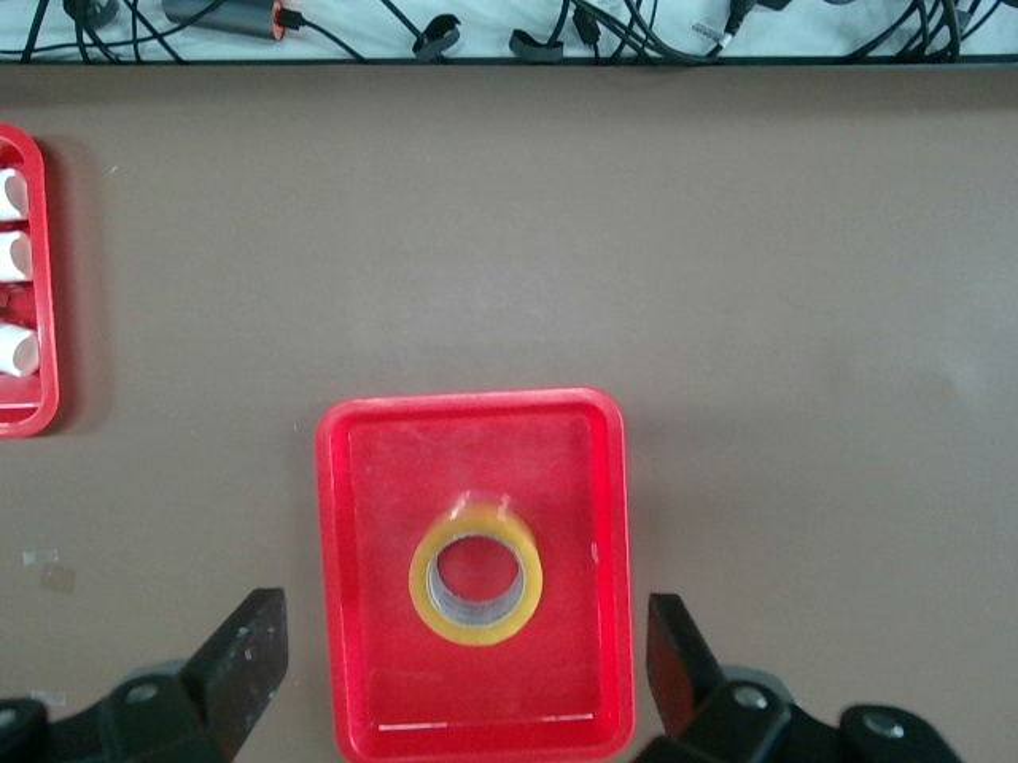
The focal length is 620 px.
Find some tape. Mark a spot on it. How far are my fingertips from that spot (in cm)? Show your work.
Where the fingertips would meet: at (472, 607), depth ≈ 16.4 cm
Tape: at (465, 620), depth ≈ 52.5 cm
Forward = object depth - fingertip depth = 52.5 - 16.4 = 36.1 cm
Right of the fingertips ≈ -3.0 cm
Down from the fingertips ≈ 14.3 cm
Total distance = √(forward² + right² + down²) = √(36.1² + (-3.0)² + 14.3²) = 38.9 cm
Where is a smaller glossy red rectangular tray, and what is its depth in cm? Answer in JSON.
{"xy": [29, 398], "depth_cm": 54.3}
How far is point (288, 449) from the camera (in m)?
0.557
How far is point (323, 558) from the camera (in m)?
0.531
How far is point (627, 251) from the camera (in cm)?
55.4
